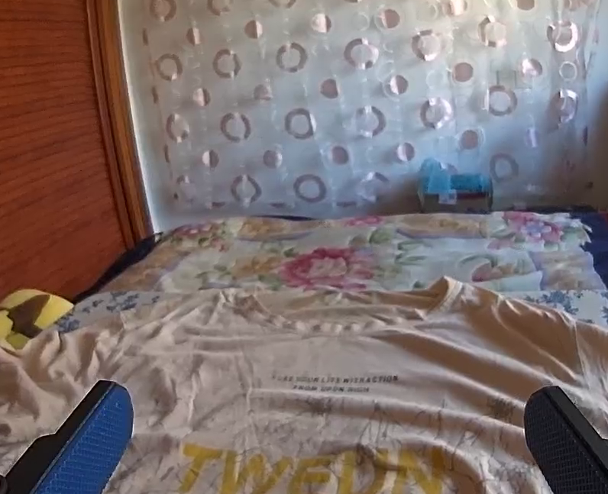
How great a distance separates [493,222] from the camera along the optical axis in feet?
4.55

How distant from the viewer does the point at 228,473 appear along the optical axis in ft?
0.94

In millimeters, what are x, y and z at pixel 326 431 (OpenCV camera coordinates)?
(15, 130, 315)

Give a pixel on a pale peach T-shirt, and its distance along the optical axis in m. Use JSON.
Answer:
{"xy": [343, 477], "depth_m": 0.268}

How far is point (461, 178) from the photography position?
202.3cm

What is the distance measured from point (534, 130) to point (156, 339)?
198.2 cm

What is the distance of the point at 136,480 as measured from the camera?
282mm

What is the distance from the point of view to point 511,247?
122.5 centimetres

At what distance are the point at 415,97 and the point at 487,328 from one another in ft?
5.97

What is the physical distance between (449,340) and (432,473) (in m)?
0.15

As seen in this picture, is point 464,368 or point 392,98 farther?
point 392,98

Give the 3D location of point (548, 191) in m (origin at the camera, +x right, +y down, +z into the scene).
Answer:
(1.147, -0.265, 1.994)

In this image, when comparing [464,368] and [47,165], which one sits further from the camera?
[47,165]

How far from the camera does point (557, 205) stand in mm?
2002

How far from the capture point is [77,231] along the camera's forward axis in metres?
1.23

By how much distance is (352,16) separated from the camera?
1938 millimetres

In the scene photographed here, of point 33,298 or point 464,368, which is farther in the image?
point 33,298

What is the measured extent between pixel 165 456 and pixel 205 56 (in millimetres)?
2167
